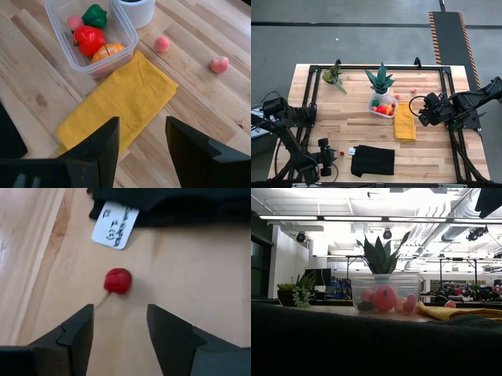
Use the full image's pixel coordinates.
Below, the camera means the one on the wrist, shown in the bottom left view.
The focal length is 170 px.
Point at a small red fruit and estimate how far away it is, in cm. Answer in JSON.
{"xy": [118, 281], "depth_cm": 13.2}
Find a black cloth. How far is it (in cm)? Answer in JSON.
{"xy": [185, 207], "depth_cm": 14.6}
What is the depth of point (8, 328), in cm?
15.3
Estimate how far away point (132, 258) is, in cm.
15.5
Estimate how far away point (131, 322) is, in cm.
14.0
